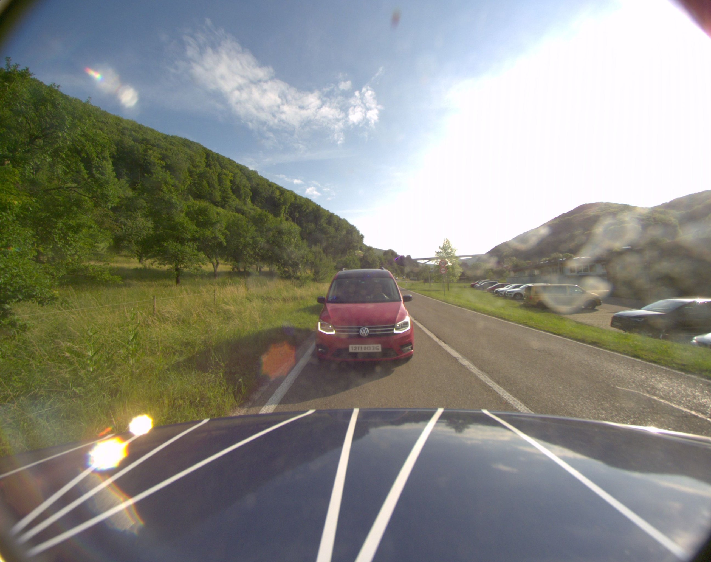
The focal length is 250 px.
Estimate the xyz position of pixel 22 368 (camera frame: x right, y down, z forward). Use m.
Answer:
(-6.40, 1.61, 4.78)

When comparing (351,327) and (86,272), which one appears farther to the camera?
(86,272)

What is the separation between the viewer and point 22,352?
509 cm

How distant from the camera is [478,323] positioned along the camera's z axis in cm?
876

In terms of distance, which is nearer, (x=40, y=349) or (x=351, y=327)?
(x=351, y=327)

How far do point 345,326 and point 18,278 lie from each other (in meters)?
4.95

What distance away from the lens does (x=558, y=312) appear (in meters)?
18.5

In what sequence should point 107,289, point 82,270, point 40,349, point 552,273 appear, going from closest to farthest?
point 40,349
point 82,270
point 107,289
point 552,273

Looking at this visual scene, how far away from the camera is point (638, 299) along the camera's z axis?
77.1 ft

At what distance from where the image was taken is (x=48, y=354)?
16.7ft

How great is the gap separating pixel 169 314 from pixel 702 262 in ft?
121

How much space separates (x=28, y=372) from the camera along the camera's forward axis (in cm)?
441

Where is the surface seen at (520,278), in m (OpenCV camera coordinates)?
(44.54, -1.43, 67.98)

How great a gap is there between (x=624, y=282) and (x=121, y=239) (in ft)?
189

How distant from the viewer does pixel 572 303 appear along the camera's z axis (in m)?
19.1

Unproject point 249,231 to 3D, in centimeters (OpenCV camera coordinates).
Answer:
(-1078, -524, 2499)

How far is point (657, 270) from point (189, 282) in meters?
41.0

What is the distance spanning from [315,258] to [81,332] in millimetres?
32255

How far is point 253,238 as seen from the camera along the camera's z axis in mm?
27651

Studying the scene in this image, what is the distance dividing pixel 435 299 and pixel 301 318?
12040mm

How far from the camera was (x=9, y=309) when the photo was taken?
10.2 ft

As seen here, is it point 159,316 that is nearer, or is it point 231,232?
point 159,316

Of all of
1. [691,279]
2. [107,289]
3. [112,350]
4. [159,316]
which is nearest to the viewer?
[112,350]
